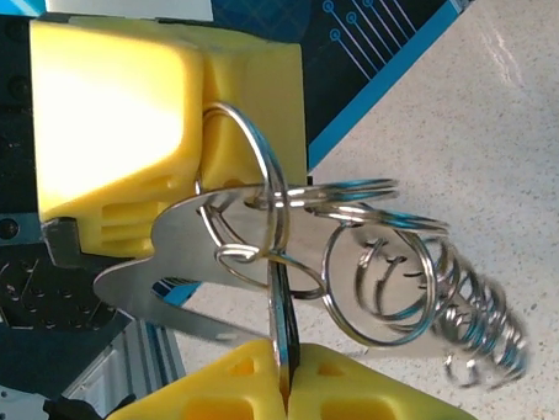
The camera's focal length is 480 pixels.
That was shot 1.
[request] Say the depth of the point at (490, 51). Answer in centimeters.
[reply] ~59.1 cm
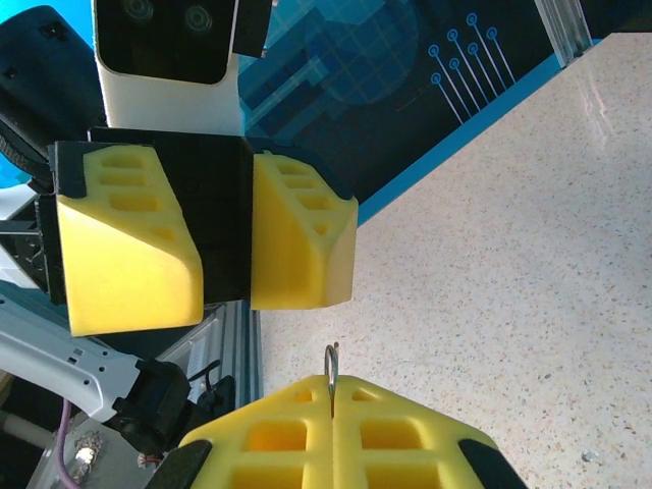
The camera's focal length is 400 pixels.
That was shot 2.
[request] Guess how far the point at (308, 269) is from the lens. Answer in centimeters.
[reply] ~10.3 cm
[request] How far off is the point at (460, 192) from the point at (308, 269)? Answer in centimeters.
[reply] ~50.3 cm
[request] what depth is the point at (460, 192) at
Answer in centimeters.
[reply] ~56.0 cm
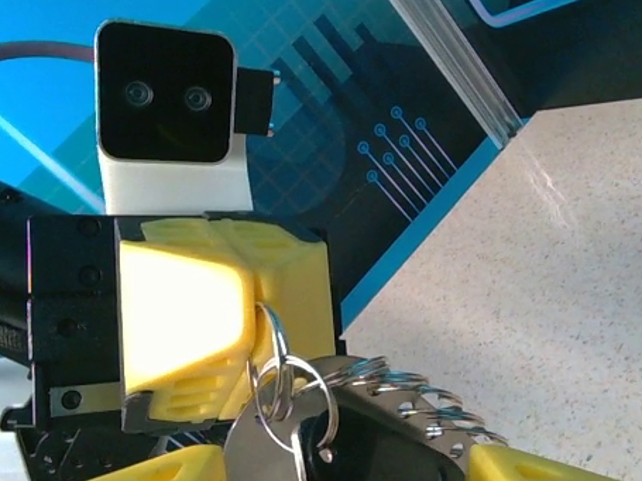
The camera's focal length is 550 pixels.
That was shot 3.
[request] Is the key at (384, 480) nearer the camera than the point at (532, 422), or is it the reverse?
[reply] the key at (384, 480)
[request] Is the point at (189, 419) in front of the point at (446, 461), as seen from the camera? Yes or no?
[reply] no
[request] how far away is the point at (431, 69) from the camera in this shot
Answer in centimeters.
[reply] ~82.9 cm
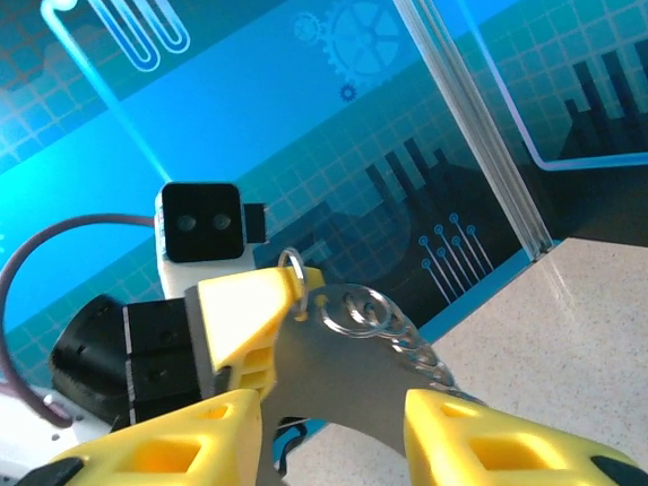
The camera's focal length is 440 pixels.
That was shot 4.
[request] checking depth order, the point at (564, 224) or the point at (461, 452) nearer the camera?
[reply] the point at (461, 452)
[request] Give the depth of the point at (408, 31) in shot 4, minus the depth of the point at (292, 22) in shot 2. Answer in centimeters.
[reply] 17.7 cm
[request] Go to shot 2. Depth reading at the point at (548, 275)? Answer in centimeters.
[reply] ~38.2 cm
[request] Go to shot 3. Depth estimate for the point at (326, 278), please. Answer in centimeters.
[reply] ~13.5 cm
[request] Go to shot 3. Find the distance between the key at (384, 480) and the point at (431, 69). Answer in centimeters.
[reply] ~80.2 cm
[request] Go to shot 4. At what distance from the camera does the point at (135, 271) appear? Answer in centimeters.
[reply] ~69.4 cm
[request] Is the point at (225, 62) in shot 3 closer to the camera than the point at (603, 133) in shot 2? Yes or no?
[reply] yes
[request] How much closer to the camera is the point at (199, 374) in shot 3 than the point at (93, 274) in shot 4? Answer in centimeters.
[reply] 56.2 cm
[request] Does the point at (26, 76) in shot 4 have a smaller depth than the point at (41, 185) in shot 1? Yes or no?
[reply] no
